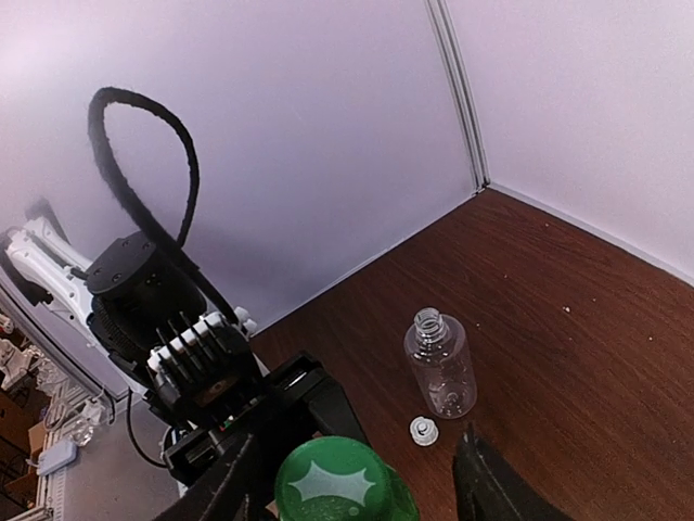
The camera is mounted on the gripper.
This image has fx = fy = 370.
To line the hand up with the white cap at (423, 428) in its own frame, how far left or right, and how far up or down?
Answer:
8 cm right and 27 cm down
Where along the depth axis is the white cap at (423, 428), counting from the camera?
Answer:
41 cm
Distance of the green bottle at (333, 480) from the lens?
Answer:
8 cm
